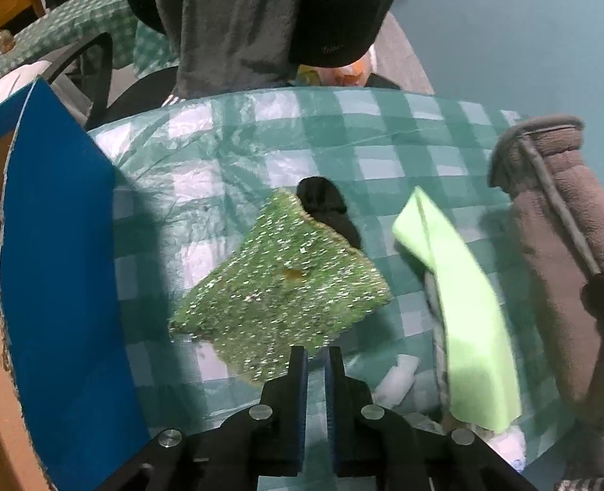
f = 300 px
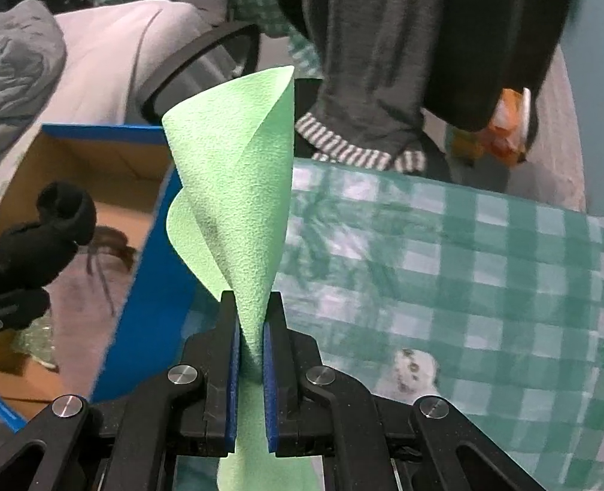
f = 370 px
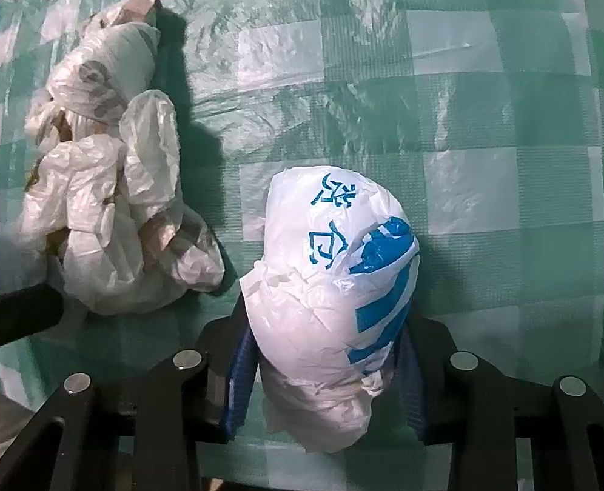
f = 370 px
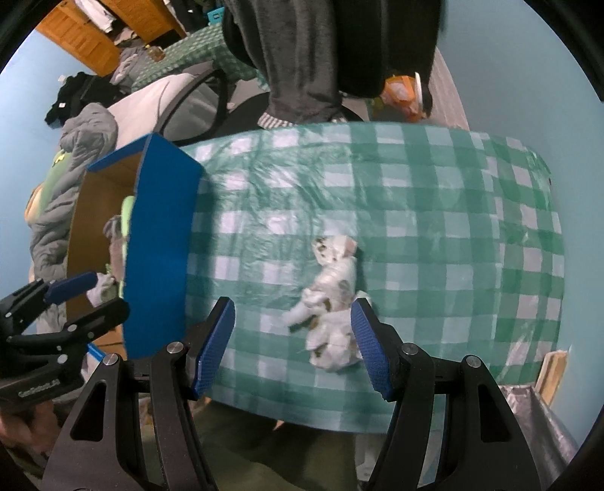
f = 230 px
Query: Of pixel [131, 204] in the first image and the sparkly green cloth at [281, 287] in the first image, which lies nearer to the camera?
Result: Going with the sparkly green cloth at [281, 287] in the first image.
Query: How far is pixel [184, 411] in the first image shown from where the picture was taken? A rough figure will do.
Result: It's 16 cm away.
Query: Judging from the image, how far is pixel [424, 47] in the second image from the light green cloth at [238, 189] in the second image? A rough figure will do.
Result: Somewhere around 49 cm.
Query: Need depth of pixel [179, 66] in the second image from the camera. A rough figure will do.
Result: Roughly 59 cm.
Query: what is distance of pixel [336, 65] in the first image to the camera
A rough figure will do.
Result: It's about 43 cm away.
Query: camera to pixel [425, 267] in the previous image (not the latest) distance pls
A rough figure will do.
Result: About 13 cm.
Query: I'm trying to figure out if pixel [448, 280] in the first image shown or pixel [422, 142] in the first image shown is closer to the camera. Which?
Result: Pixel [448, 280] in the first image shown is the nearer one.
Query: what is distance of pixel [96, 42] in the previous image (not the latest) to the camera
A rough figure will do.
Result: Roughly 11 cm from the viewpoint.
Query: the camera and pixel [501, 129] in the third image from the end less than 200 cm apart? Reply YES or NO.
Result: YES
